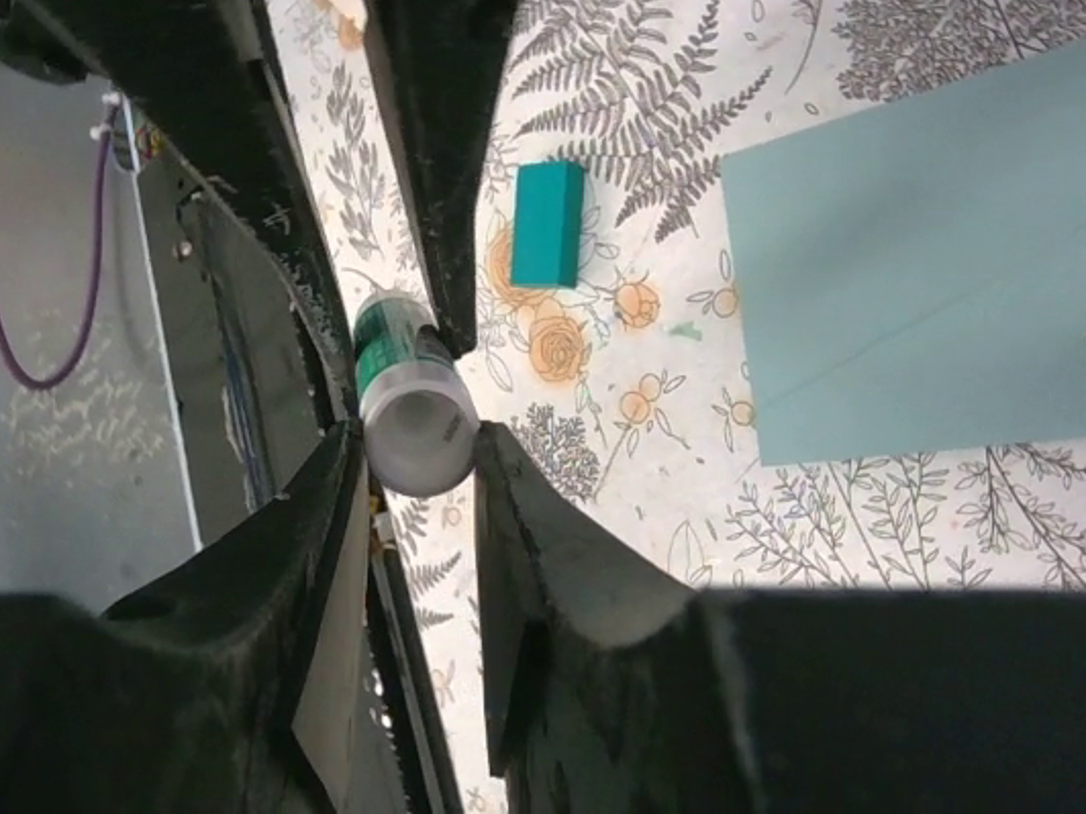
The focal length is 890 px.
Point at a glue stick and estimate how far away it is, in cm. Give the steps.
Pixel: (415, 400)
Edges: (361, 401), (465, 388)
Apparent span = √((465 - 361)² + (401 - 388)²) = 105 px
Real span ≈ 1.7 cm
Depth = focal length × real span / apparent span = 890 × 1.7 / 105 = 14.4 cm
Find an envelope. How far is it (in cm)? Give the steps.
Pixel: (1011, 237)
Edges: (1002, 67), (1037, 439)
Apparent span = √((1037 - 1002)² + (439 - 67)²) = 374 px
Real span ≈ 10.9 cm
Depth = focal length × real span / apparent span = 890 × 10.9 / 374 = 25.9 cm
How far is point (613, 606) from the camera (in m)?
0.07
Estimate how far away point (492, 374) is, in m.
0.38
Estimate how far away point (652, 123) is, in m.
0.34
